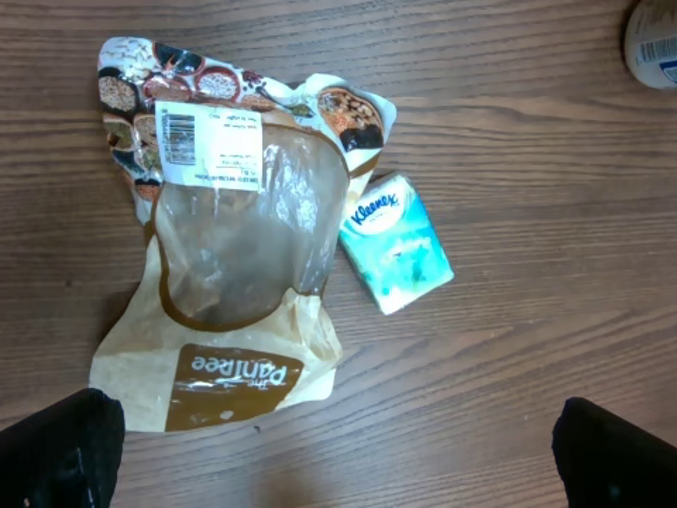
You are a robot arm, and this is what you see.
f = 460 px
1. Is the bag @ column 227, row 268 sitting left or right of the fingertips?
Left.
2. The bag @ column 227, row 268: how far in front of the fingers, along the direction the hand points in cm? No need to be exact.
About 15 cm.
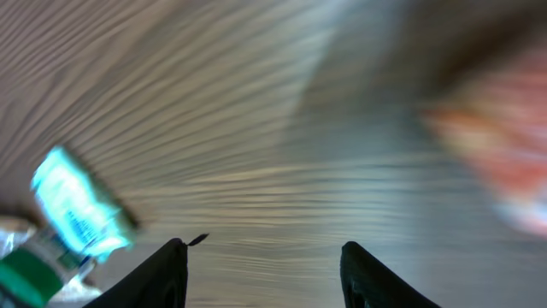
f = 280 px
3. Is the orange packet @ column 504, row 162 sitting left or right of the fingertips?
Right.
4. The orange packet @ column 504, row 162: how far in front of the fingers, along the direction the hand points in cm? No need to be exact.
About 4 cm.
